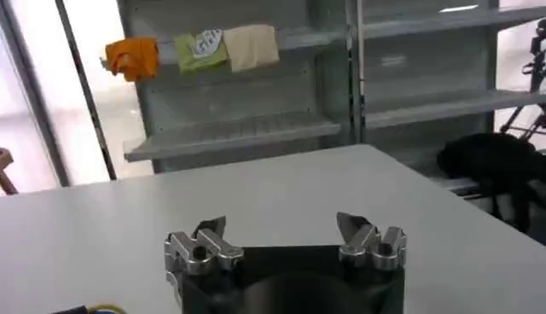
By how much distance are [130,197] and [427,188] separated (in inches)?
19.88

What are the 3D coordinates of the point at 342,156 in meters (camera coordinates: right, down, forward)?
(0.143, -0.010, 0.593)

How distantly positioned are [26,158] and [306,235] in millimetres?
2144

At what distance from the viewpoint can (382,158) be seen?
1.793 ft

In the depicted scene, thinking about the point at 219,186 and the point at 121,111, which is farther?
the point at 121,111

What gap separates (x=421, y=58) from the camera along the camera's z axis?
153.8 centimetres

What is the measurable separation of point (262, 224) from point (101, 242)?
0.719 feet

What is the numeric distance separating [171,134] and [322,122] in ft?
2.399

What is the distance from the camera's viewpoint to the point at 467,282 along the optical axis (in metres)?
0.237

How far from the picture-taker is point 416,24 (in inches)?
43.29

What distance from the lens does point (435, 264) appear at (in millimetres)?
263

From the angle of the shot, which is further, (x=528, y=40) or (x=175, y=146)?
(x=528, y=40)

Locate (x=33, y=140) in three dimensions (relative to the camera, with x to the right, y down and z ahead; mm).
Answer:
(-1506, -129, 1715)

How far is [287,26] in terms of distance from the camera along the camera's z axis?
1.456 meters

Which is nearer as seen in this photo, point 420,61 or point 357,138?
point 357,138

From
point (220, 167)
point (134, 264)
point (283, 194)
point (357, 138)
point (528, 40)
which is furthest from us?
point (528, 40)

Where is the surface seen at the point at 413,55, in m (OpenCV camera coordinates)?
(0.764, -0.585, 1.526)

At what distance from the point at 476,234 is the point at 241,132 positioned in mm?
1053

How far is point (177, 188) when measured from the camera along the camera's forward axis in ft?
1.735

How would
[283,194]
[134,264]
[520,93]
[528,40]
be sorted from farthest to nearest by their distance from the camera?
[528,40] → [520,93] → [283,194] → [134,264]

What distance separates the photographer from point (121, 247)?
357 millimetres

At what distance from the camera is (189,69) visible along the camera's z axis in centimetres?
105.5

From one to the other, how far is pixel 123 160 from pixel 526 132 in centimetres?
266.6
